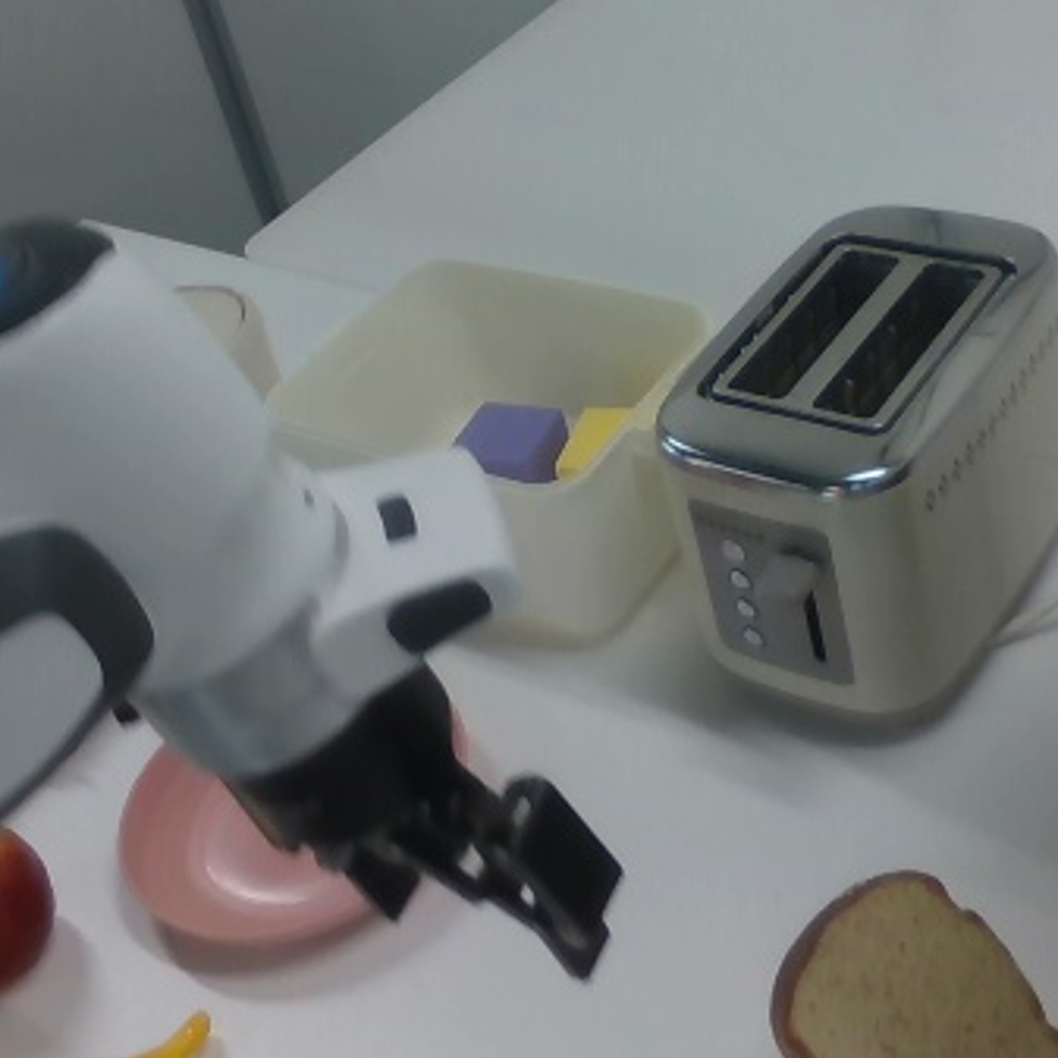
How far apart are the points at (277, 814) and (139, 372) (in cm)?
18.6
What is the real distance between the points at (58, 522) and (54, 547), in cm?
0.7
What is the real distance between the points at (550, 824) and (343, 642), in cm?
11.2
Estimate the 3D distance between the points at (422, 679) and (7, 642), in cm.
17.4
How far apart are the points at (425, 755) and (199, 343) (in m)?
0.174
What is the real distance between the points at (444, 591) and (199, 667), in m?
0.077
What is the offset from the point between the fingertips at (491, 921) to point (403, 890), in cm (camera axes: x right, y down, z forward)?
-3.6, -0.5, 2.4
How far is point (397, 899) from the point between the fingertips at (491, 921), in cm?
4.4
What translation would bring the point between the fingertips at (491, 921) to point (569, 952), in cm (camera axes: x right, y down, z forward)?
3.0, -0.3, -4.4
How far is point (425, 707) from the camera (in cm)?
63.3
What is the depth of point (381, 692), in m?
0.615
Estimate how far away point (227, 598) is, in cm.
55.5
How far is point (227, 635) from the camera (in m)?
0.559
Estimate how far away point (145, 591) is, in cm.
53.7
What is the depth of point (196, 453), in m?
0.532
